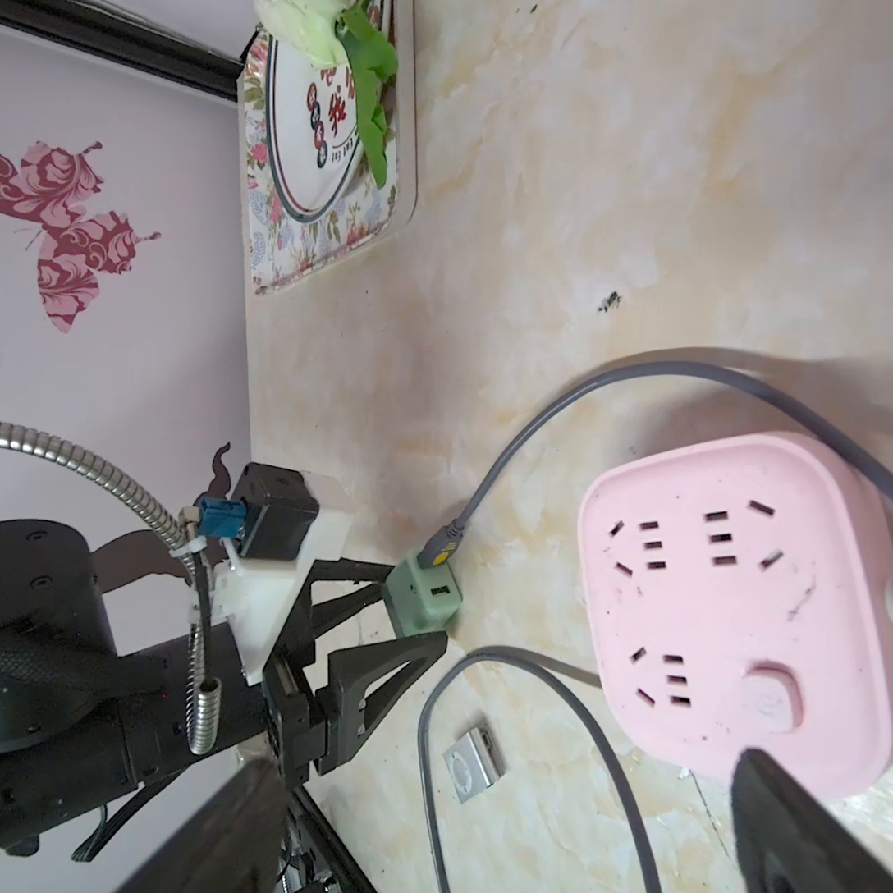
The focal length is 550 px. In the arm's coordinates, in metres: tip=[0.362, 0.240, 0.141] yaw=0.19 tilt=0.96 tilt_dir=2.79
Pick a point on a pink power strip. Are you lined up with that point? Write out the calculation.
Pink power strip: at (738, 548)
Where the gripper would land if it went straight down: (777, 661)
Offset right in the image ≈ -0.012 m
Offset up in the image ≈ 0.029 m
Image right, in the arm's axes = (cos(yaw), sin(yaw)) = (cos(0.19), sin(0.19)) = (0.982, 0.189)
Image up, in the arm's axes = (-sin(yaw), cos(yaw)) = (-0.189, 0.982)
Move = offset right × image right + offset up × image up = -0.012 × (0.982, 0.189) + 0.029 × (-0.189, 0.982) = (-0.017, 0.026) m
Target = tip + move = (0.362, 0.240) + (-0.017, 0.026) = (0.345, 0.266) m
Length of the move = √((-0.017)² + 0.026²) = 0.031 m
Lined up (within 0.02 m)? 0.031 ≥ 0.02, so no
